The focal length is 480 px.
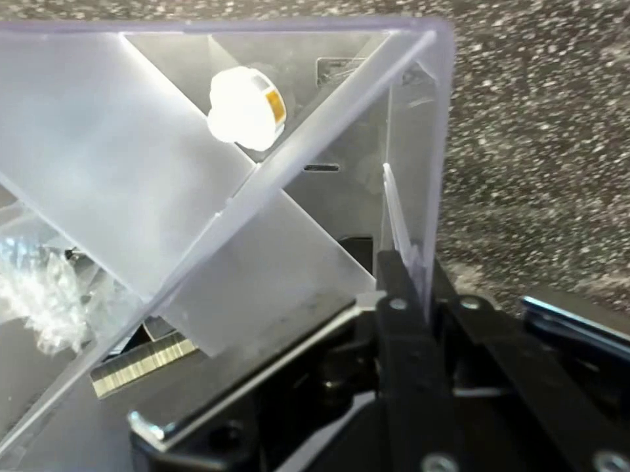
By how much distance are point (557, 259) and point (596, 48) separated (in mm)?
155

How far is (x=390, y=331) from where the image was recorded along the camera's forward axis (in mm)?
106

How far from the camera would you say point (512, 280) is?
15.02 inches

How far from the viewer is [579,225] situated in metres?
0.362

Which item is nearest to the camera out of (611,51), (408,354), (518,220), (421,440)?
(421,440)

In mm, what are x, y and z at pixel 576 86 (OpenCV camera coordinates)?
(176, -101, 319)

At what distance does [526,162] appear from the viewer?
341 millimetres

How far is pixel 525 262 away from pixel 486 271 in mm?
31

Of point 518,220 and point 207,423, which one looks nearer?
point 207,423

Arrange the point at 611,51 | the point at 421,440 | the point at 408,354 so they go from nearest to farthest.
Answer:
1. the point at 421,440
2. the point at 408,354
3. the point at 611,51

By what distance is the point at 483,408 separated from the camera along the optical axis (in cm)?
9.1

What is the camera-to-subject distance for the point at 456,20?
30.2 centimetres

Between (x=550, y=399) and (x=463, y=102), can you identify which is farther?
(x=463, y=102)

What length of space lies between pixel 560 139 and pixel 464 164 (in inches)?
2.71

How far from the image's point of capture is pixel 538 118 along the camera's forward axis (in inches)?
12.89

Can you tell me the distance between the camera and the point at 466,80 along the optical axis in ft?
1.038

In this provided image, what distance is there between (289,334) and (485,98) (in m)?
0.268

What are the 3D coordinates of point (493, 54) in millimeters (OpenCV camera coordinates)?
(116, -118, 310)

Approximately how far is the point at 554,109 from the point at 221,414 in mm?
321

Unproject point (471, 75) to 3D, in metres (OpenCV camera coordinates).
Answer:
(0.103, -0.106, 0.315)

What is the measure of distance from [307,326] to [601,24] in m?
0.308

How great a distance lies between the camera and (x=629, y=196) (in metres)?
0.354

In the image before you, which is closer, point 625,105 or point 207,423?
point 207,423
